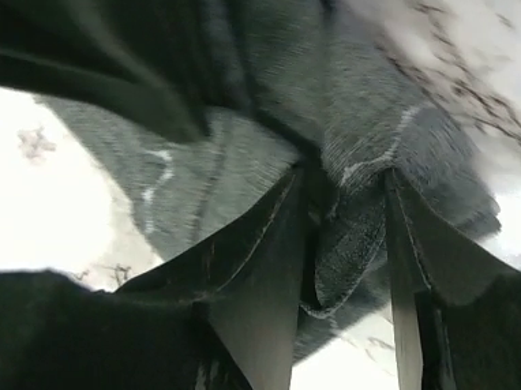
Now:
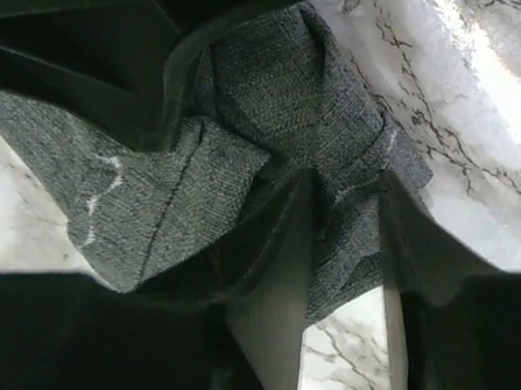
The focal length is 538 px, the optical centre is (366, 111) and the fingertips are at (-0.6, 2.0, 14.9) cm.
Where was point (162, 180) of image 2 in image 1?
[201, 170]
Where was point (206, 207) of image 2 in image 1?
[241, 199]
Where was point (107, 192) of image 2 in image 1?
[159, 184]
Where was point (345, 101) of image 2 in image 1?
[346, 81]
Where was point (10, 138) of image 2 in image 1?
[81, 140]
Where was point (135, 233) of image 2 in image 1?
[183, 222]
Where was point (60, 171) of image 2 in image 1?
[125, 167]
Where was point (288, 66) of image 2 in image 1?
[305, 46]
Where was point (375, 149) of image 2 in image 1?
[381, 126]
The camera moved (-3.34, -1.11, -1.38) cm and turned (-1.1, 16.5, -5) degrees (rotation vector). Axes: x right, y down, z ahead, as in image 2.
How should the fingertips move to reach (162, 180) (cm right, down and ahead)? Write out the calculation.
Same point in image 1: (201, 170)
Lens distortion: small
Without the rotation = (201, 170) rotated by (1.1, -16.5, 5) degrees = (5, 143)
Shift in x = 5 - 162 = -157 px
Pixels from centre = 5 - 366 = -361 px
Depth = (focal length * move right - pixels from centre * move ahead) / shift = (538 * (-3.34) - (-361) * (-1.38)) / (-157) = (-1796.92 - 498.18) / (-157) = -2295.1 / (-157) = 14.6 cm
Right of the camera = (x - centre x) * depth / focal length = (162 - 366) * 14.6 / 538 = -5.5 cm
Down from the camera = (y - centre y) * depth / focal length = (180 - 111) * 14.6 / 538 = 1.9 cm
Offset = (right, down, depth) - fingertips = (-5.5, 1.9, 14.6) - (-0.6, 2.0, 14.9) = (-4.9, -0.1, -0.3) cm
Between the fingers? maybe
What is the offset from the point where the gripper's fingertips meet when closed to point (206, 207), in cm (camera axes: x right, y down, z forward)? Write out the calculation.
Same point in image 1: (241, 199)
Lens distortion: small
Without the rotation = (241, 199) rotated by (1.1, -16.5, 5) degrees = (53, 179)
Shift in x = 53 - 206 = -153 px
Pixels from centre = 53 - 366 = -313 px
Depth = (focal length * move right - pixels from centre * move ahead) / shift = (538 * (-3.34) - (-313) * (-1.38)) / (-153) = (-1796.92 - 431.94) / (-153) = -2228.86 / (-153) = 14.6 cm
Right of the camera = (x - centre x) * depth / focal length = (206 - 366) * 14.6 / 538 = -4.3 cm
Down from the camera = (y - centre y) * depth / focal length = (207 - 111) * 14.6 / 538 = 2.6 cm
Offset = (right, down, depth) - fingertips = (-4.3, 2.6, 14.6) - (-0.6, 2.0, 14.9) = (-3.7, 0.6, -0.3) cm
Between the fingers? maybe
